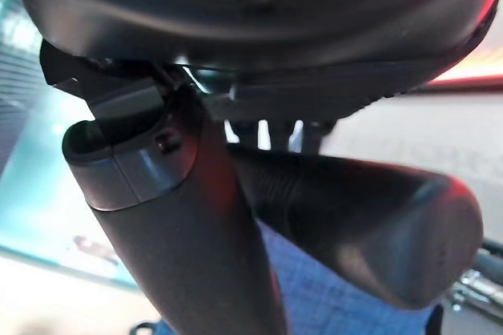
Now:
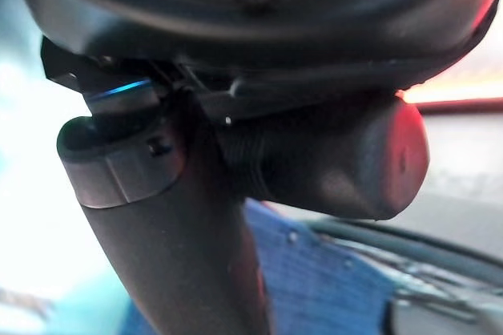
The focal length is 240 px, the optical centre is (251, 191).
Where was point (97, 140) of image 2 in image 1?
on the gripper
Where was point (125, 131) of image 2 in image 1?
on the gripper
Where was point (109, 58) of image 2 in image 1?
on the gripper
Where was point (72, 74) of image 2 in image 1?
on the gripper
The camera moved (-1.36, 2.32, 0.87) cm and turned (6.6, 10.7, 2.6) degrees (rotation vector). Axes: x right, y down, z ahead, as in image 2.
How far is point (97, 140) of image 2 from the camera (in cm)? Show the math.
Match in image 1: it moves with the camera, so can't triangulate
Depth: about 6.0 cm
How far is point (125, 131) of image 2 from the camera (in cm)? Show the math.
Match in image 1: it moves with the camera, so can't triangulate
Depth: about 6.0 cm
